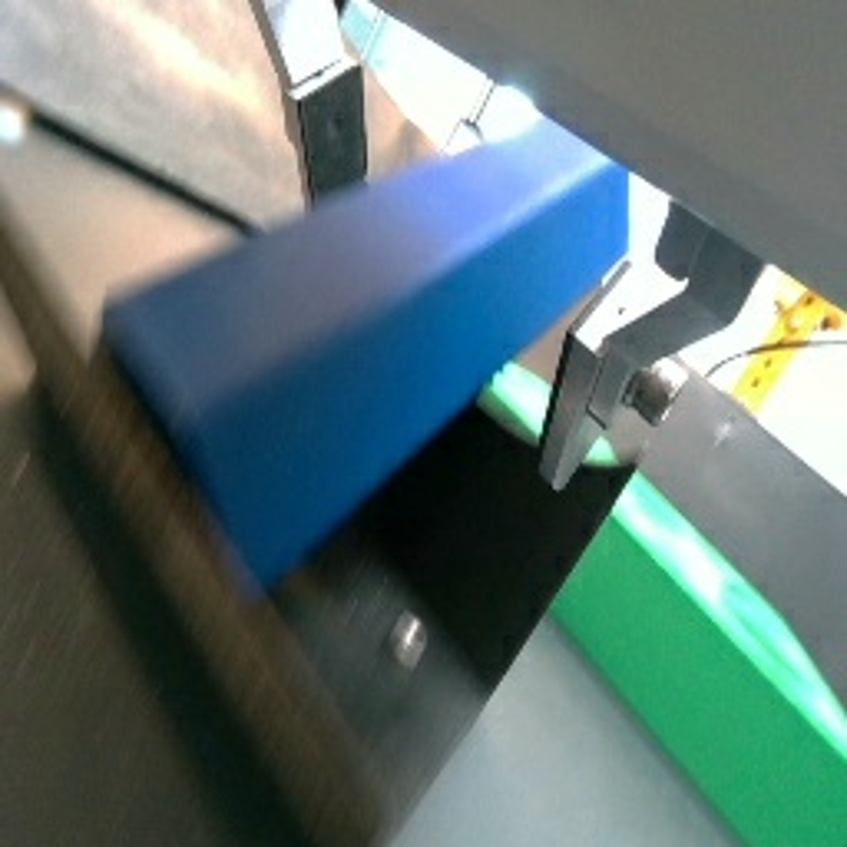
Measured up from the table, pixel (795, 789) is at twenty-eight millimetres.
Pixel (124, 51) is forty-one millimetres above the table.
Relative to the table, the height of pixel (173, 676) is zero millimetres.
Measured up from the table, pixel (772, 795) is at twenty-one millimetres.
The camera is eighty-one millimetres above the table.
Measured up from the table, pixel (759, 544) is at seventy-one millimetres.
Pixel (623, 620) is twenty-three millimetres above the table.
